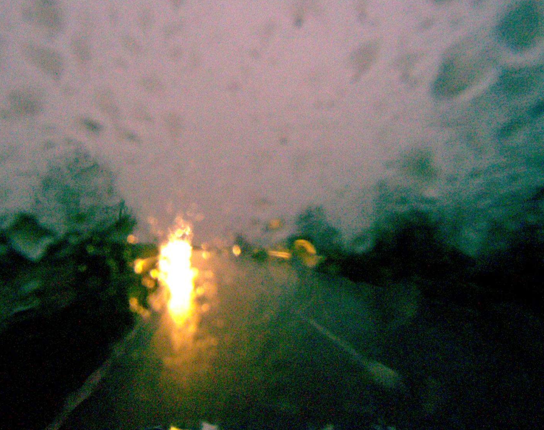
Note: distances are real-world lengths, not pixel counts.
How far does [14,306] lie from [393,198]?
81.6ft

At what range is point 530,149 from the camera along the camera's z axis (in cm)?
2667

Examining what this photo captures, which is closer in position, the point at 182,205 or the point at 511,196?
the point at 182,205

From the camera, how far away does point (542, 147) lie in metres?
26.6

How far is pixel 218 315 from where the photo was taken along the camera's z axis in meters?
2.82

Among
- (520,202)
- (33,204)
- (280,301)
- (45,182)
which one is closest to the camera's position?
(280,301)

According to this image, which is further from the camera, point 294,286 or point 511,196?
point 511,196

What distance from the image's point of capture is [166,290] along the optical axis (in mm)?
12300

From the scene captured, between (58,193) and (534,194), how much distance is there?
96.7 ft

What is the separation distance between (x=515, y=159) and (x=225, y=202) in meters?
28.6

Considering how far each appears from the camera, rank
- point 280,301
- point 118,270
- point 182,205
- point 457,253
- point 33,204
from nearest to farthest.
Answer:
1. point 182,205
2. point 280,301
3. point 33,204
4. point 118,270
5. point 457,253

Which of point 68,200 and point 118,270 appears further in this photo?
point 118,270

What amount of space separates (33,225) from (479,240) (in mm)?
47981

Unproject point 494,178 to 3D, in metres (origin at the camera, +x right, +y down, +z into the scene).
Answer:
(15.54, -2.39, 29.07)

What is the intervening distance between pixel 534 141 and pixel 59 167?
30804 millimetres

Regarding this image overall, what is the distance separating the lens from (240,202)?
2822 millimetres

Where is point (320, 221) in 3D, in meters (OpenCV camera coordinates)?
(4.36, 0.77, 36.81)

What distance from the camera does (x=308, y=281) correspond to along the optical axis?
46.1 ft

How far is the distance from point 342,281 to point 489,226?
35393 millimetres

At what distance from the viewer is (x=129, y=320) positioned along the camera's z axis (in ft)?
25.2

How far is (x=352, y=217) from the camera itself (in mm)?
3149

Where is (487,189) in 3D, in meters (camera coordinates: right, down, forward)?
(16.16, -1.80, 31.02)

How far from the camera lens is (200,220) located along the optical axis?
3.03 metres
